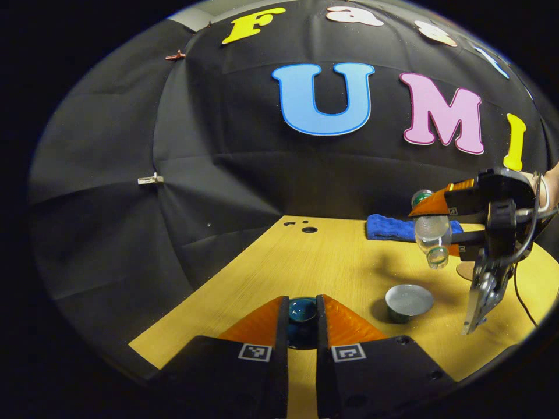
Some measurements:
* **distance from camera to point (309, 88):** 46.7 cm.
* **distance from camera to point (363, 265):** 37.7 cm.
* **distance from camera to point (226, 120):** 60.3 cm.
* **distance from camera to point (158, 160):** 56.1 cm.
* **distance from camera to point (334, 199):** 64.3 cm.
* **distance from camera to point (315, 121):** 51.6 cm.
